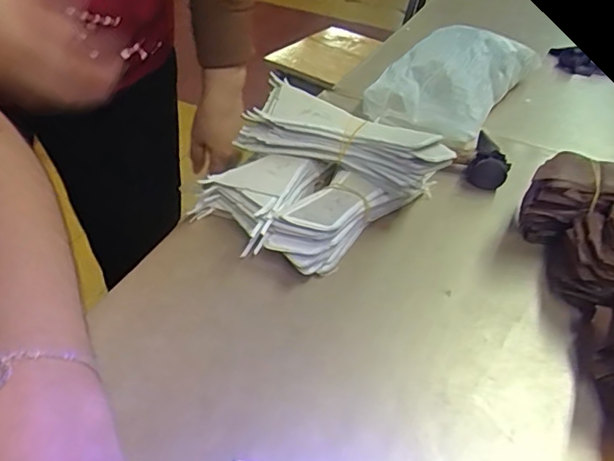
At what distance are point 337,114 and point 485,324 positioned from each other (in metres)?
0.229

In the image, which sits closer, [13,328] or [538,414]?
[13,328]

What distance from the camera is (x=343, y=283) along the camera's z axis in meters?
0.432

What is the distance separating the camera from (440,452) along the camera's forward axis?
324mm

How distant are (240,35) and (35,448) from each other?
1.724ft

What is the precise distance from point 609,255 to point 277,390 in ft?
0.850

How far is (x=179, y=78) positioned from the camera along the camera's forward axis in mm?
701

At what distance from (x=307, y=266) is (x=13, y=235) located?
21.3 cm

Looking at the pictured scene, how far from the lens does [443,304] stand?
0.416 metres

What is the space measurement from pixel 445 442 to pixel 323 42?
3.927ft

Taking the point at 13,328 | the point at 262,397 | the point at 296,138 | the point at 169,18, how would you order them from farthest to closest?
1. the point at 169,18
2. the point at 296,138
3. the point at 262,397
4. the point at 13,328

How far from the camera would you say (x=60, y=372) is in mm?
207

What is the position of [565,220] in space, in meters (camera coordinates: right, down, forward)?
(0.222, -0.009, 0.462)

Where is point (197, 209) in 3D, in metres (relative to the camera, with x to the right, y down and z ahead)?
(-0.095, -0.018, 0.464)

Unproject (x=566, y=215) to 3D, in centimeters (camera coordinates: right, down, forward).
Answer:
(22.2, -1.3, 45.8)

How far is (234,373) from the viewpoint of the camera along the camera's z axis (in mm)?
357

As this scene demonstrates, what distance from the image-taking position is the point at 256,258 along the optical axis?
0.439 meters

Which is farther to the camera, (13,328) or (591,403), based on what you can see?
(591,403)

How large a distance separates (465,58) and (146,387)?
0.519 metres

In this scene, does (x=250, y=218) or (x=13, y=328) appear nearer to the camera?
(x=13, y=328)

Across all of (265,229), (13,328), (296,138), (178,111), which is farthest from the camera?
(178,111)

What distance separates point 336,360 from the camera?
1.219 feet

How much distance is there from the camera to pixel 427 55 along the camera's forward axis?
0.650 m
